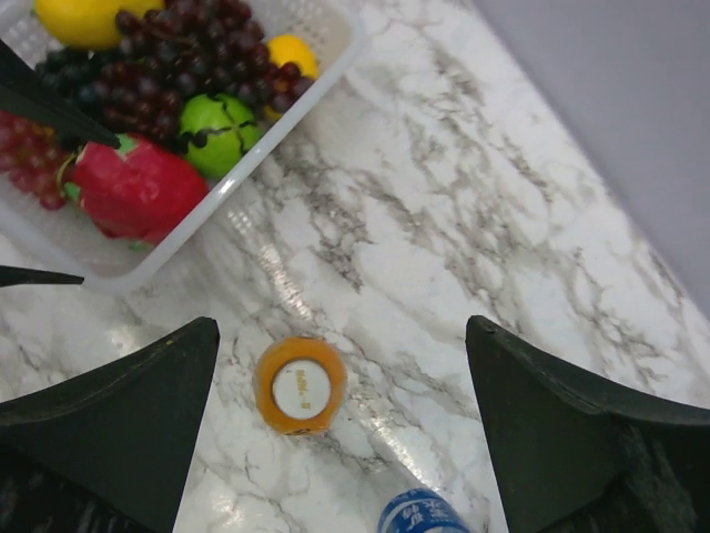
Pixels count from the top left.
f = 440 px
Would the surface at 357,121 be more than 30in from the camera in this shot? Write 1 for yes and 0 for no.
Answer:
0
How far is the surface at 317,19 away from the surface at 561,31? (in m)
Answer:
Around 0.271m
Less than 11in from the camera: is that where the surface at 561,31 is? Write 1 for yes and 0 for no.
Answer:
0
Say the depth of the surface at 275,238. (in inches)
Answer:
Around 18.3in
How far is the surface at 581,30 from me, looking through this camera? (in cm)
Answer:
Around 45.8cm
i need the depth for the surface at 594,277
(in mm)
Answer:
Around 498mm
